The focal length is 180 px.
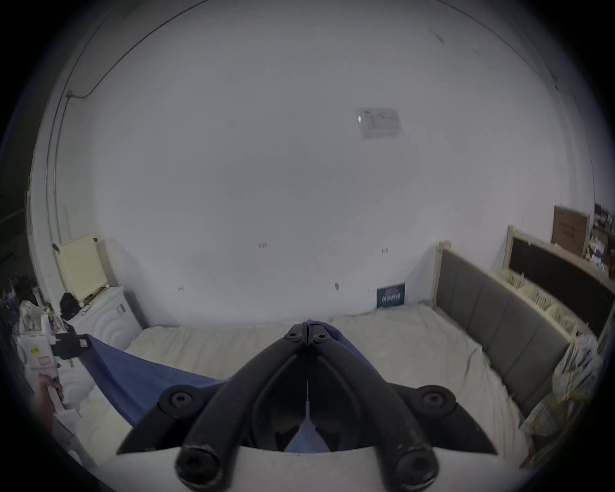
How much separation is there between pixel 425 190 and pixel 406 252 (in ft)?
1.13

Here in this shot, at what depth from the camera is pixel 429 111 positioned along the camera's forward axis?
0.65m

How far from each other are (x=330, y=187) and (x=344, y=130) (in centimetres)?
28.5

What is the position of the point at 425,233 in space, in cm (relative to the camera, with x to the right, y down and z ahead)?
(63.6, -7.0, 84.8)

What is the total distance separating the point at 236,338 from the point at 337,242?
2.456 feet

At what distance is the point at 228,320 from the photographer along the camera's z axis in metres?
1.01

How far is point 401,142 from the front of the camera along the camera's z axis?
0.72 m

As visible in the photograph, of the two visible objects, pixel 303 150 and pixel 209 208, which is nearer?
pixel 303 150

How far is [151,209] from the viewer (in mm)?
822

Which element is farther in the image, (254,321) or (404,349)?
(254,321)

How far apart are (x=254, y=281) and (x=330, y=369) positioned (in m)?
0.92

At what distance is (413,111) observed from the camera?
0.67m

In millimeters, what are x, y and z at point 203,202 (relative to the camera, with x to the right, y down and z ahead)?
(-531, -223, 817)

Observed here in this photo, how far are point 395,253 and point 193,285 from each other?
1.17 m

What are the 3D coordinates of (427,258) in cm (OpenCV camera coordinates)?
(67.6, 6.6, 88.6)

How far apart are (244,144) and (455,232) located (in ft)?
4.08

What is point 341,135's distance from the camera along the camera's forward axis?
2.388ft

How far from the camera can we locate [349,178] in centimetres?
78.6

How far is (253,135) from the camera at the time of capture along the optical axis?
2.392 ft

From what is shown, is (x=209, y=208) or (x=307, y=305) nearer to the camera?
(x=209, y=208)

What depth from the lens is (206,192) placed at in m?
0.80
